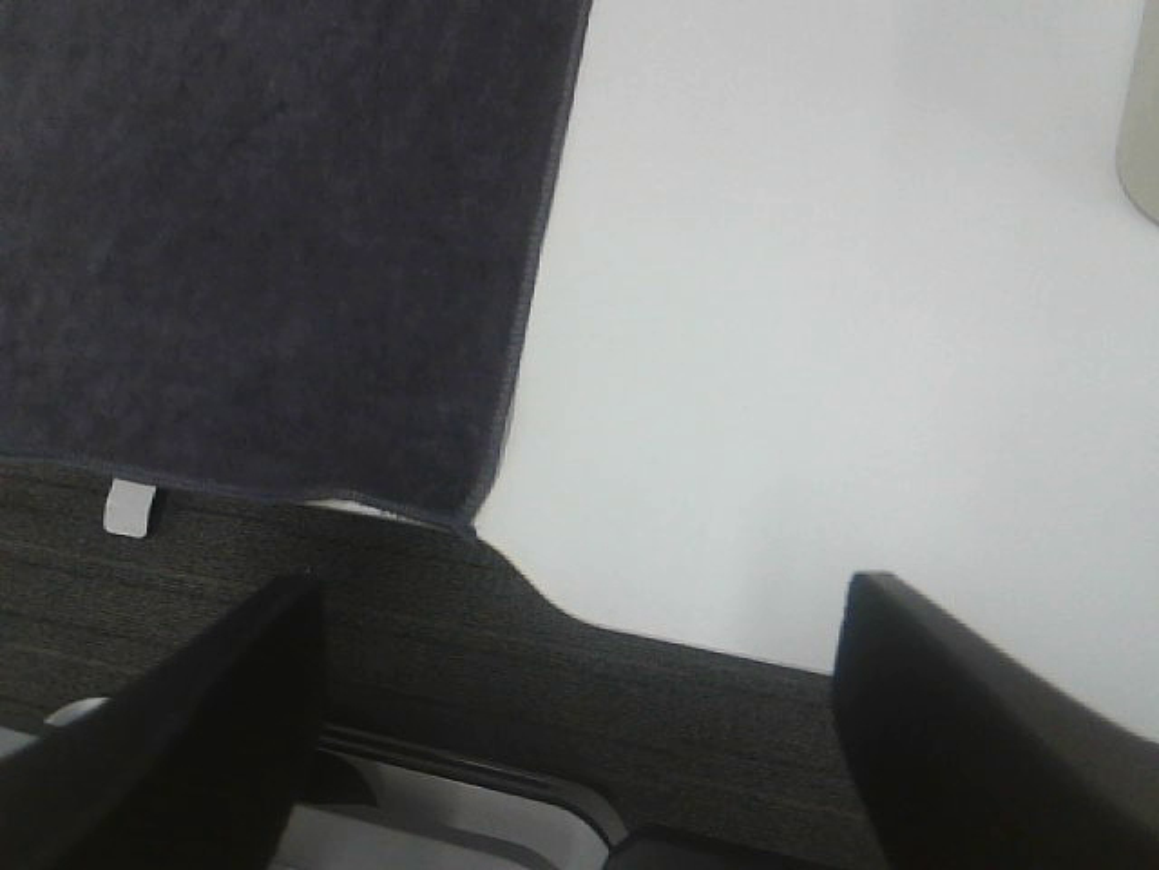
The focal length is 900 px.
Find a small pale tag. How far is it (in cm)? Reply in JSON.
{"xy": [127, 508], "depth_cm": 114.3}
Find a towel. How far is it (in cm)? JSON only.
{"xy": [272, 218], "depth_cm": 39.0}
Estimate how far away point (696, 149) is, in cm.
37.7
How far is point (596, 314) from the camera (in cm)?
36.4
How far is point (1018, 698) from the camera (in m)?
0.086
